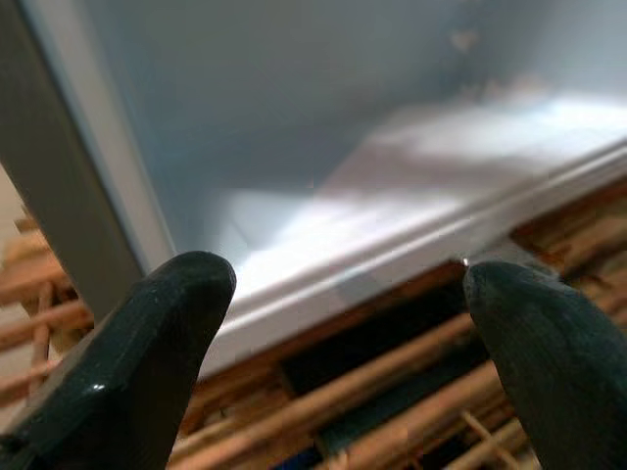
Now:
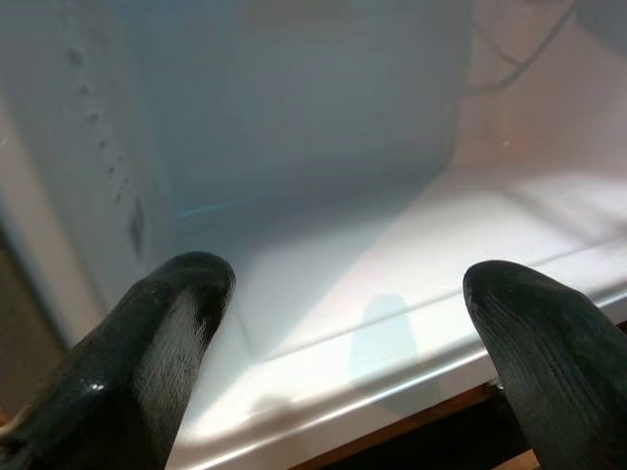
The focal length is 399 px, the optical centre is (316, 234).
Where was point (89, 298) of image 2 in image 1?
[127, 145]
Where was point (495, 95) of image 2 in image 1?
[442, 25]
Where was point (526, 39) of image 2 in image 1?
out of view
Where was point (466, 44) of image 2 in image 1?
out of view
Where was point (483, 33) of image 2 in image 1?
out of view
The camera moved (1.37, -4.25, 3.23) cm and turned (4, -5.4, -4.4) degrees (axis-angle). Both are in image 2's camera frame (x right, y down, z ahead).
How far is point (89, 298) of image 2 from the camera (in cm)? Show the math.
Same point in image 1: (127, 145)
Lens distortion: small
Without the rotation = (127, 145) rotated by (-4, 5.4, 4.4) degrees = (179, 165)
Disparity in y = 165 − 298 = -133 px
Pixels from centre = 165 − 234 = -69 px
Depth = (focal length × move down − pixels from centre × move ahead) / disparity = (399 × (-4.25) − (-69) × 3.23) / (-133) = (-1695.75 − (-222.87)) / (-133) = -1472.88 / (-133) = 11.1 cm
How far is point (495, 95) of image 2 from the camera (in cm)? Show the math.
Same point in image 1: (442, 25)
Lens distortion: small
Without the rotation = (442, 25) rotated by (-4, 5.4, 4.4) degrees = (495, 64)
Disparity in y = 64 − 95 = -31 px
Pixels from centre = 64 − 234 = -170 px
Depth = (focal length × move down − pixels from centre × move ahead) / disparity = (399 × (-4.25) − (-170) × 3.23) / (-31) = (-1695.75 − (-549.1)) / (-31) = -1146.65 / (-31) = 37.0 cm
